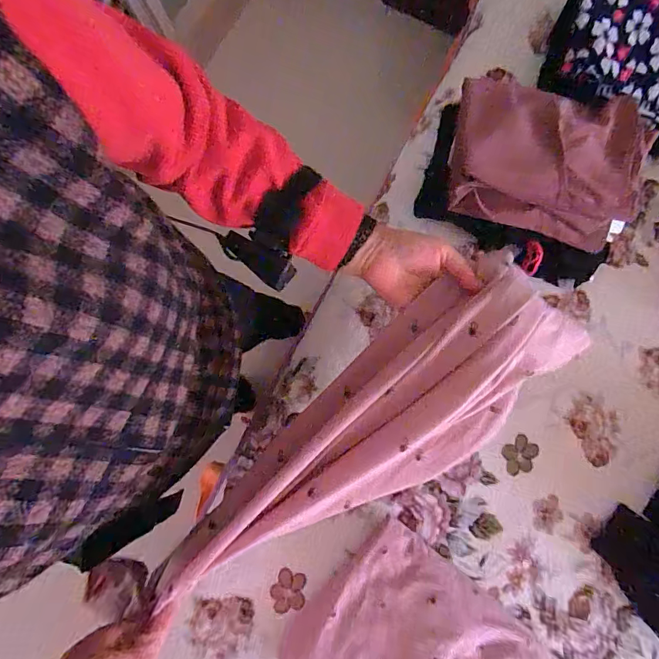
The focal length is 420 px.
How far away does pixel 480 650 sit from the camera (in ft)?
1.914

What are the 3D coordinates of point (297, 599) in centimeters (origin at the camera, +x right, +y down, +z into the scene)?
(-4.1, 38.0, 63.6)

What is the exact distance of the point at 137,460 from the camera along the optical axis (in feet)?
0.990

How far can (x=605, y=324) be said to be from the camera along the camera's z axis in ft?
2.211

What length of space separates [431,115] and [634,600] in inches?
32.90

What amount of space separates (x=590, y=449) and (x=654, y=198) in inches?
17.00

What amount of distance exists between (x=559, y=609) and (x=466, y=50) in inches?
41.05

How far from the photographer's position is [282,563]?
0.652 meters

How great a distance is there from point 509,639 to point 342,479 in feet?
1.355

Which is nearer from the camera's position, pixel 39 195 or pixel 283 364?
pixel 39 195

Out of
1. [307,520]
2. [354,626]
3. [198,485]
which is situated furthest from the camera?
[198,485]

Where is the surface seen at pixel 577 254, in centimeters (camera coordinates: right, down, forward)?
(39.7, -12.1, 63.6)

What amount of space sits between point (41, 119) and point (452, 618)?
2.259ft

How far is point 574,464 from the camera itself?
2.093ft

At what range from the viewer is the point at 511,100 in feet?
1.986

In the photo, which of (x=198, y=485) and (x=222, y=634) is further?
(x=198, y=485)

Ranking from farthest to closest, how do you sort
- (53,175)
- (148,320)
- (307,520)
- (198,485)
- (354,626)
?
(198,485)
(354,626)
(307,520)
(148,320)
(53,175)

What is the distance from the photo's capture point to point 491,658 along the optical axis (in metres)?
0.582

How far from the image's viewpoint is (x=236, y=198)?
1.195 ft

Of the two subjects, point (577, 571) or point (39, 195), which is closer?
point (39, 195)

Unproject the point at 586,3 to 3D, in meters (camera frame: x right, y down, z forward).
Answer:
(0.391, -0.495, 0.579)

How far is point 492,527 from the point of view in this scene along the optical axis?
63.4cm

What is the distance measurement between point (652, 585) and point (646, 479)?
0.139 metres
